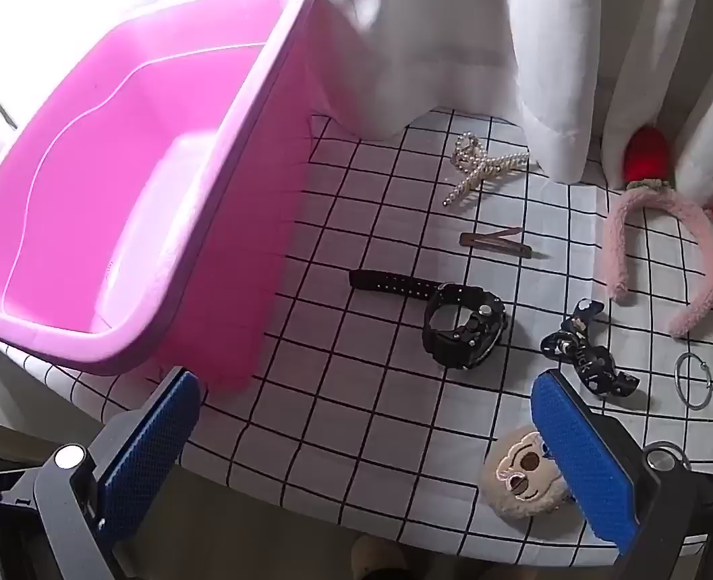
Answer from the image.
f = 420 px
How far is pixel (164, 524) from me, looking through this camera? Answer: It's 0.957 meters away.
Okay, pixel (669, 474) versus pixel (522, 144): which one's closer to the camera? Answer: Pixel (669, 474) is closest.
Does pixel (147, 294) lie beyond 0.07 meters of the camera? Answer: yes
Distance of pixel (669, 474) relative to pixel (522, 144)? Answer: Somewhere around 0.432 meters.
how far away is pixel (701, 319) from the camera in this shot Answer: I'd estimate 0.288 meters.
